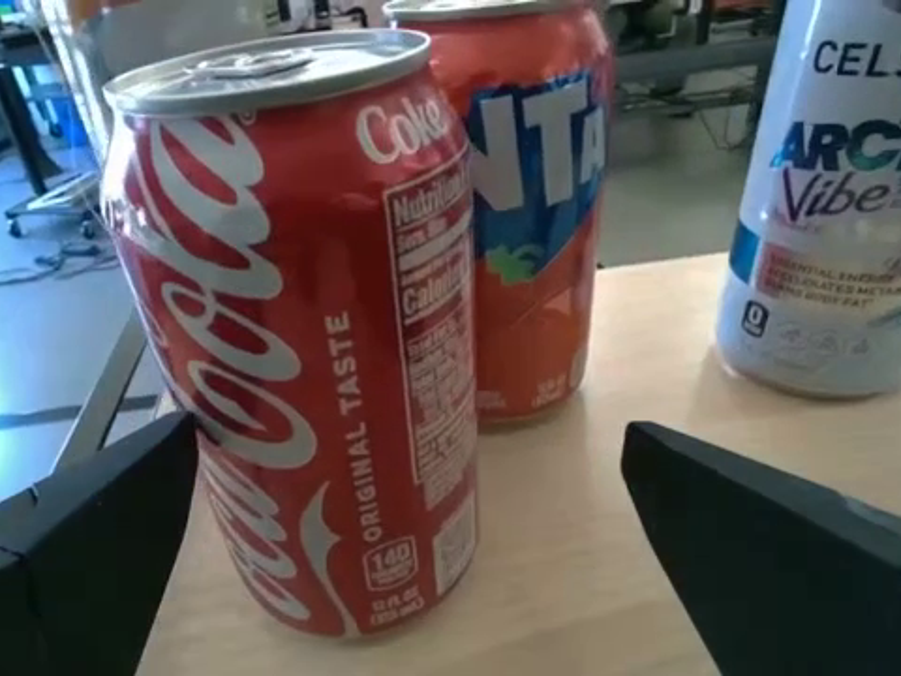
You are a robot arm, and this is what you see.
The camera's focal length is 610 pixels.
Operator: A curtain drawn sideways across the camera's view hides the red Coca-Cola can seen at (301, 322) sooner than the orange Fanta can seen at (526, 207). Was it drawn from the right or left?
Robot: left
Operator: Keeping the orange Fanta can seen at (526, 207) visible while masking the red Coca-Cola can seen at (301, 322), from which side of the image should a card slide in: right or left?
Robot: left
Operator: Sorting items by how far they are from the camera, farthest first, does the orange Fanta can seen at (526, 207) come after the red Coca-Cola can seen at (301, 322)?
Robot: no
